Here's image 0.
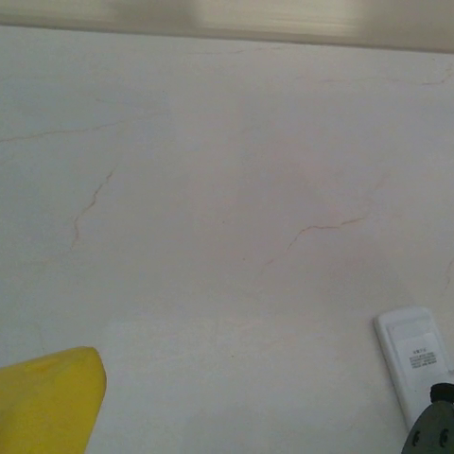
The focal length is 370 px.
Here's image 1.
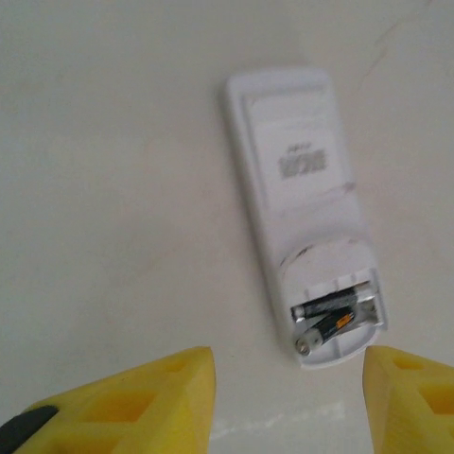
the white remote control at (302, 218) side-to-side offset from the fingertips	0.7cm right.
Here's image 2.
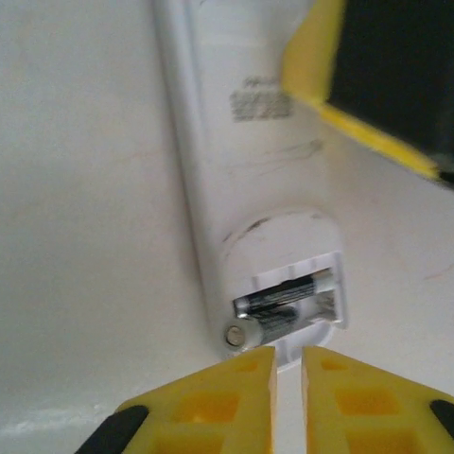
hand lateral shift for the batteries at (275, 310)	0.5cm left.
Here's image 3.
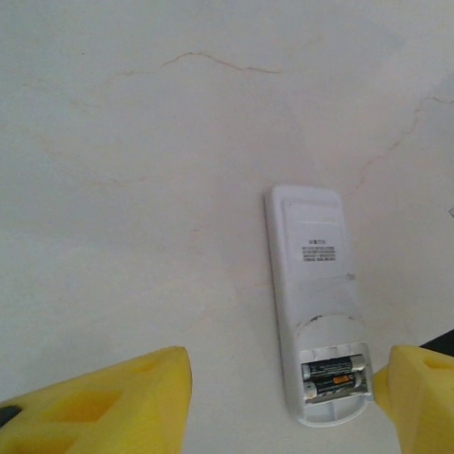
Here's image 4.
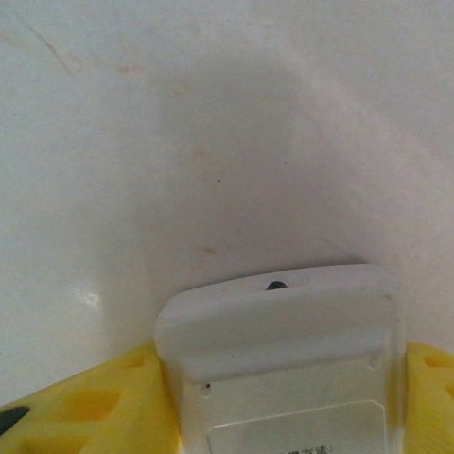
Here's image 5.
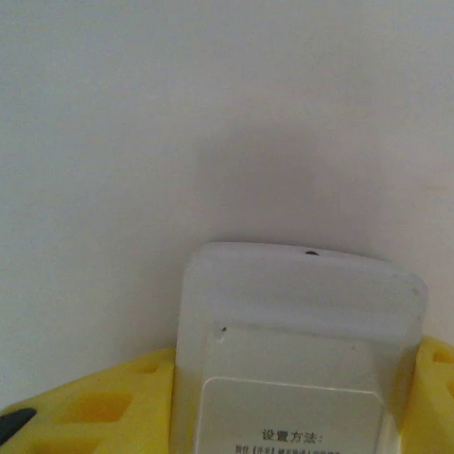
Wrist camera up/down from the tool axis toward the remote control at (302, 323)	Up.
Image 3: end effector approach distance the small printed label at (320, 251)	13.9cm.
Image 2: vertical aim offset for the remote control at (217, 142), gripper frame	4.5cm up.
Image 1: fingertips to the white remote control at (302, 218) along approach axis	9.1cm.
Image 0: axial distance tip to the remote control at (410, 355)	17.3cm.
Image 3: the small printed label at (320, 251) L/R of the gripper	Right.
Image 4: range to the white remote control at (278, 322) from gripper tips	2.3cm.
